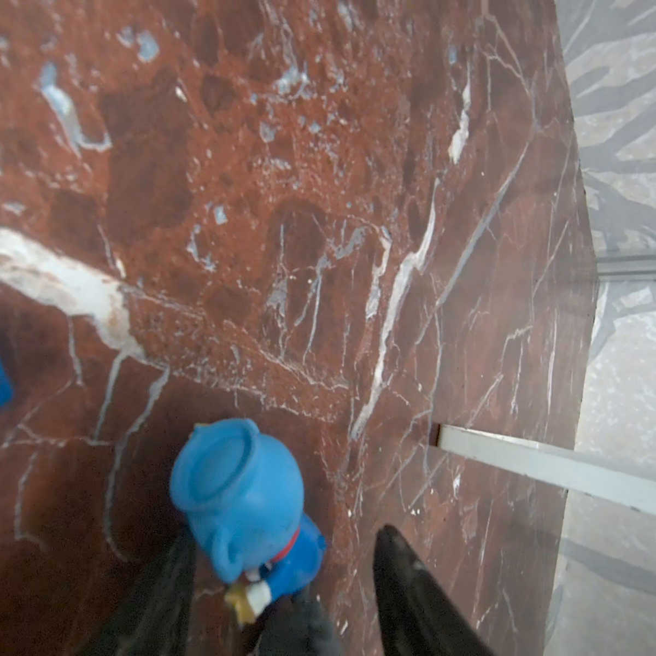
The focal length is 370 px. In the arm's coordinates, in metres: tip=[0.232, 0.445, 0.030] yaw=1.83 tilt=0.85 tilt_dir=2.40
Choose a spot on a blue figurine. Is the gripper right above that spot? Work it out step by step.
Blue figurine: pixel (245, 499)
Where the gripper would land: (275, 541)
Offset right in the picture ≈ -0.014 m
Offset up in the picture ≈ 0.017 m
Picture right, in the arm's axes = (cos(yaw), sin(yaw)) = (cos(1.83), sin(1.83)) = (-0.256, 0.967)
Picture up, in the arm's axes = (-sin(yaw), cos(yaw)) = (-0.967, -0.256)
Move = offset right · picture right + offset up · picture up = -0.014 · (-0.256, 0.967) + 0.017 · (-0.967, -0.256) = (-0.013, -0.018) m
Target = tip + move = (0.232, 0.445) + (-0.013, -0.018) = (0.219, 0.427) m
Distance to move = √((-0.013)² + (-0.018)²) = 0.022 m
Lined up (within 0.02 m)? 0.022 ≥ 0.02, so no
